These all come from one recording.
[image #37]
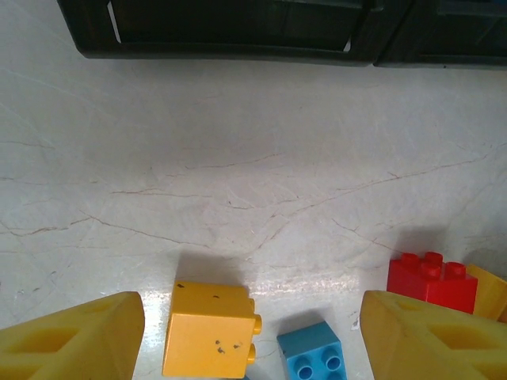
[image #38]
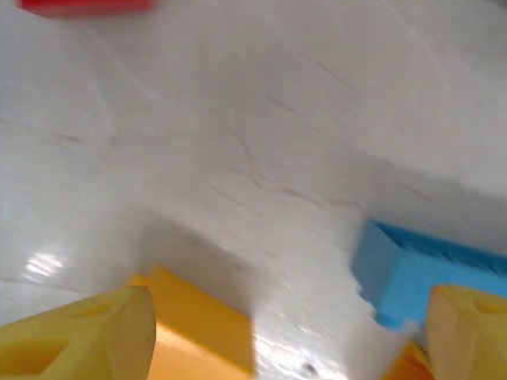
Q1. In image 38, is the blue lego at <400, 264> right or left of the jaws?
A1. right

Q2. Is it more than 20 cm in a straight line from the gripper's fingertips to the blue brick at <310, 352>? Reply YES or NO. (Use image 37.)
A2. NO

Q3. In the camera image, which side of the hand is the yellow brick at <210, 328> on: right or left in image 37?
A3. left

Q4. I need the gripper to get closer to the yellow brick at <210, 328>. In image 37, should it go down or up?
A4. down

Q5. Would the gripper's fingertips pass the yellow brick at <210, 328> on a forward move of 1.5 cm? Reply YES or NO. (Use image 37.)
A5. NO

